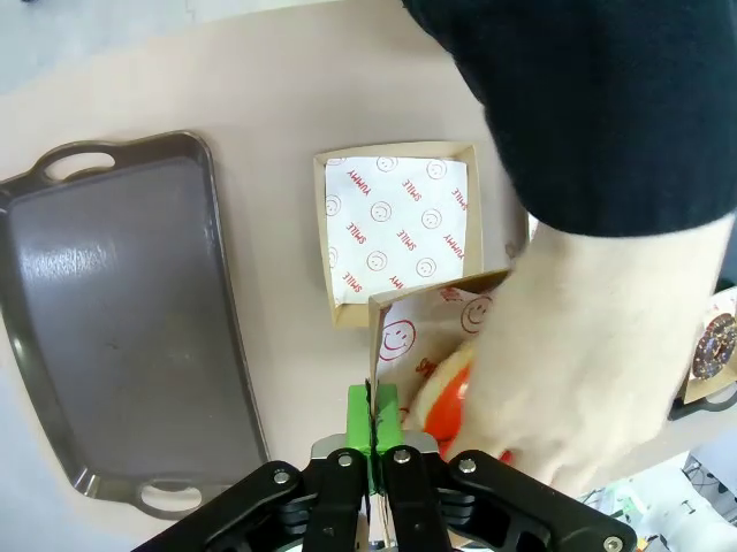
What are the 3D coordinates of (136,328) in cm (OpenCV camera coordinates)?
(-22.6, 4.6, 36.4)

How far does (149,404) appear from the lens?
15.14 inches

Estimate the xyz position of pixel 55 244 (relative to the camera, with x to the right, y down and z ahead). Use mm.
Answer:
(-315, -38, 337)

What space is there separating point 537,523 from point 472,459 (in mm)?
26

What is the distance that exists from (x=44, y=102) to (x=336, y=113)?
308 millimetres

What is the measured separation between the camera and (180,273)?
1.159 ft

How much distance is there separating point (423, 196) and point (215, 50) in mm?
227

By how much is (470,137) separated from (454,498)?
0.319m

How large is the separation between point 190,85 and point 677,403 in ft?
2.199

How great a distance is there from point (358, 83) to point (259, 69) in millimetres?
87

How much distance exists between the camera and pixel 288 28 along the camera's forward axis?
312 mm

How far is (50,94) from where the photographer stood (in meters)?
0.303

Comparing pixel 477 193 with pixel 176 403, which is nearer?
pixel 477 193

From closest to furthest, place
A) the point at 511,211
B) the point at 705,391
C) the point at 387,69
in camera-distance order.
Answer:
the point at 387,69
the point at 511,211
the point at 705,391

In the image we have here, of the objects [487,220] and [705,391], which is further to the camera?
[705,391]

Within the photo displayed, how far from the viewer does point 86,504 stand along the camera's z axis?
0.424 meters

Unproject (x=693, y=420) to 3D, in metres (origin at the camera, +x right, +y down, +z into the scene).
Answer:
(0.484, 0.206, 0.459)

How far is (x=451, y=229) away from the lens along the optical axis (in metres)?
0.361

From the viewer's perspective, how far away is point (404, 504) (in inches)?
3.21

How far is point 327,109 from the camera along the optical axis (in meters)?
0.332

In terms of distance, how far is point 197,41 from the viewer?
0.308m

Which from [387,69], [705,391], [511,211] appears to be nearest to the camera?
[387,69]
